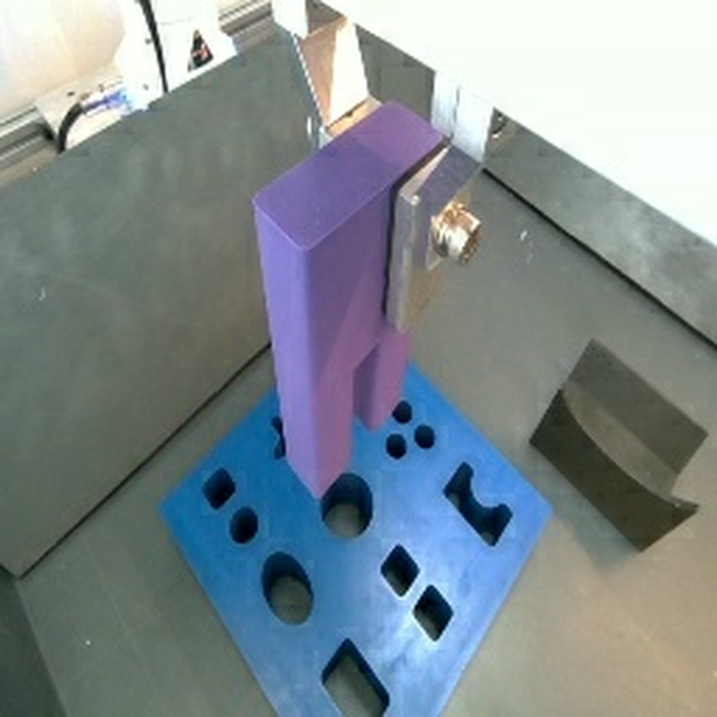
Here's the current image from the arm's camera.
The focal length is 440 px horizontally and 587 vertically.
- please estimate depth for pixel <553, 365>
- 18.9 inches.
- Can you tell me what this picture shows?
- A purple two-legged block is held by a metal gripper over a blue board full of shaped holes, with a dark curved block lying off to the right.
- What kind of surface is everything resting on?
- A flat, plain grey surface
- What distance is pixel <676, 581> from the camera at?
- 15.0 inches.
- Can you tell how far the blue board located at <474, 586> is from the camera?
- 12.9 inches.
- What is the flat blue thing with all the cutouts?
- It is a board with holes of various shapes, like a shape-insertion board.
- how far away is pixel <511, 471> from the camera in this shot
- 14.6 inches.
